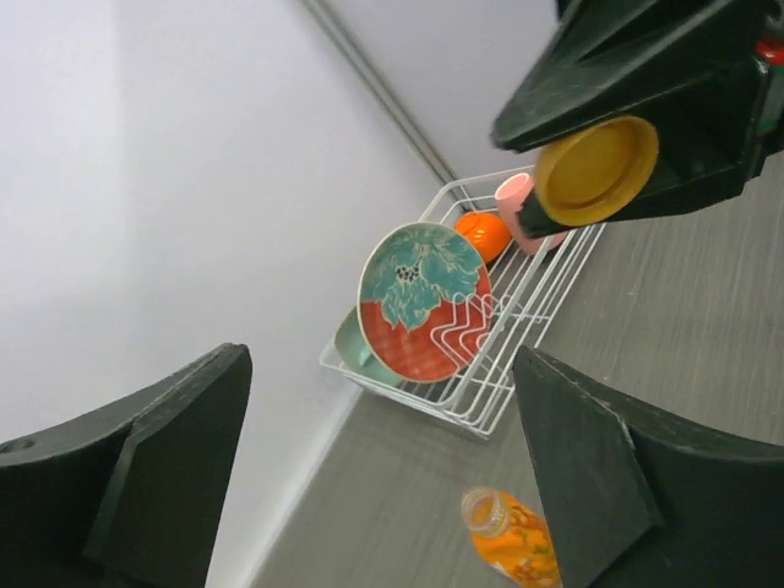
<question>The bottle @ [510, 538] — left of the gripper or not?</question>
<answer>No.</answer>
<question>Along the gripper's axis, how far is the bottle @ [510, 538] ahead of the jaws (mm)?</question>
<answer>18</answer>
